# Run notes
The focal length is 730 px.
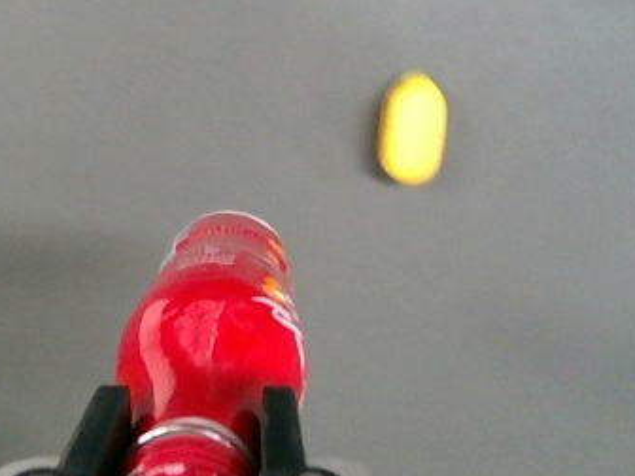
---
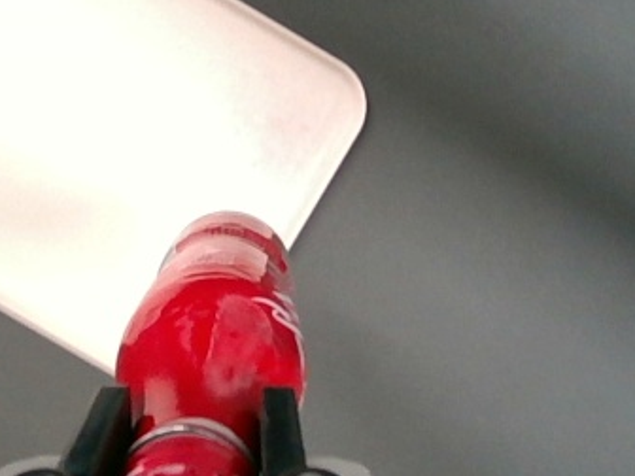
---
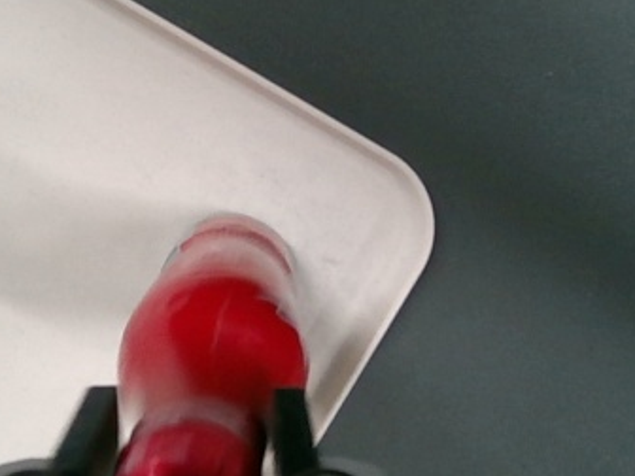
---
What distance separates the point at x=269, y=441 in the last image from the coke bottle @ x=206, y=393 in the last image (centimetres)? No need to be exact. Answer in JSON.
{"answer_cm": 2}
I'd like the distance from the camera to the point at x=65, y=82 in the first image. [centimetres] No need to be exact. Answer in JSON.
{"answer_cm": 59}
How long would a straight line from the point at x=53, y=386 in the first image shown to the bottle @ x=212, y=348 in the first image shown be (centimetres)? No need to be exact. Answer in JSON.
{"answer_cm": 55}
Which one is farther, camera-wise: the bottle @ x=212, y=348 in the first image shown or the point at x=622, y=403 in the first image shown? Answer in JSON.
{"answer": "point at x=622, y=403 in the first image shown"}
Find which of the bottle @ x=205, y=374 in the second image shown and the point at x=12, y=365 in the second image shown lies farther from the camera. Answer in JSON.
{"answer": "point at x=12, y=365 in the second image shown"}
